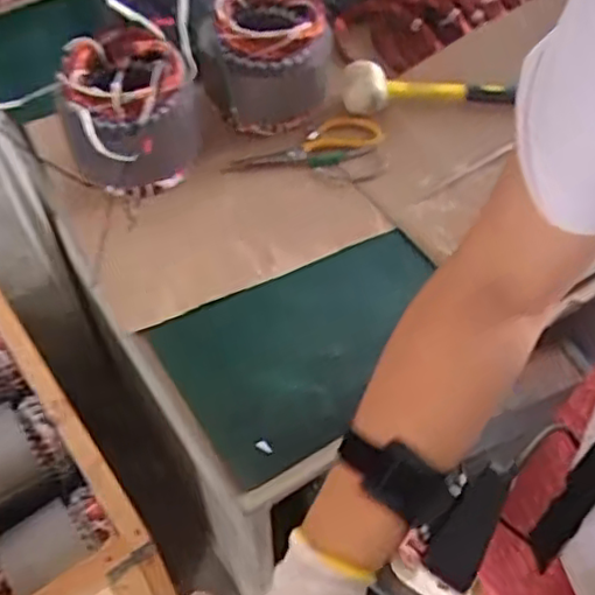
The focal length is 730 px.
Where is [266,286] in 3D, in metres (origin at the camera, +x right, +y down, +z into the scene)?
(-0.032, -0.012, 0.763)

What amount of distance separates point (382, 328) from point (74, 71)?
432 mm

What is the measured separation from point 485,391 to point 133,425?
3.734 feet

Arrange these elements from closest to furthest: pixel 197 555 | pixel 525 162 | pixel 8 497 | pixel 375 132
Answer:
pixel 525 162 < pixel 375 132 < pixel 8 497 < pixel 197 555

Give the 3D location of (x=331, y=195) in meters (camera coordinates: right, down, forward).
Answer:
(0.040, -0.119, 0.848)

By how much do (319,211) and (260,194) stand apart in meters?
0.072

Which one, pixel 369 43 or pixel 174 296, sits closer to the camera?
pixel 174 296

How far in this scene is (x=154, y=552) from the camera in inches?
35.05

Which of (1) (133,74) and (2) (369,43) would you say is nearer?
(1) (133,74)

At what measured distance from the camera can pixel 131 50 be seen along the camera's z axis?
31.07 inches

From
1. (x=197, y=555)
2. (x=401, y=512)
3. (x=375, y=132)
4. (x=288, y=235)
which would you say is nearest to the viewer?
(x=401, y=512)

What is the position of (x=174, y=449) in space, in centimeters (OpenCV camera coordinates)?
(-25.6, 31.5, 151.6)

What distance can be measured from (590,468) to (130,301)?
44.8 centimetres

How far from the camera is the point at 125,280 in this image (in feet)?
2.369

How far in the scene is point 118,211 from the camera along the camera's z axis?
0.762 metres

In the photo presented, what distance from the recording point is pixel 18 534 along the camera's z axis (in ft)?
3.287

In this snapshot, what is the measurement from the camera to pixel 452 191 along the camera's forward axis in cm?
85.8

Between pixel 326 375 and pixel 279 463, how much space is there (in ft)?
0.324

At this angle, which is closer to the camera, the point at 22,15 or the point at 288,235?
the point at 288,235

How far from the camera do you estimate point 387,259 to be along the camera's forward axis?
787 mm

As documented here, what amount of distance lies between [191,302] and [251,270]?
0.075 meters

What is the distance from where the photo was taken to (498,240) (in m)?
0.420

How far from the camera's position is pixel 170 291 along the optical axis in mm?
740
